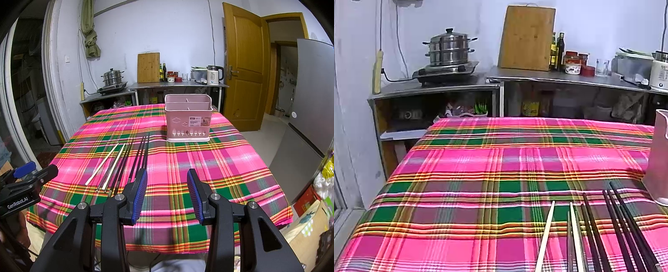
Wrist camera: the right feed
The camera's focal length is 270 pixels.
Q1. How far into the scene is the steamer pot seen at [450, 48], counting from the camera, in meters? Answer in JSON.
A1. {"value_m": 1.50}

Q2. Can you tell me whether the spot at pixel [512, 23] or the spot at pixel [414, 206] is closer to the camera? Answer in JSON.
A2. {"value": "spot at pixel [414, 206]"}

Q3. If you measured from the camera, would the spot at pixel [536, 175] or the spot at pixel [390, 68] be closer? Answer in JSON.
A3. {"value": "spot at pixel [536, 175]"}

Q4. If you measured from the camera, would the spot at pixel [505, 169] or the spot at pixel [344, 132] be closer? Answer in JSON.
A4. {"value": "spot at pixel [505, 169]"}

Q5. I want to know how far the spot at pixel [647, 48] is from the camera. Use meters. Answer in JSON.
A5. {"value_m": 1.72}

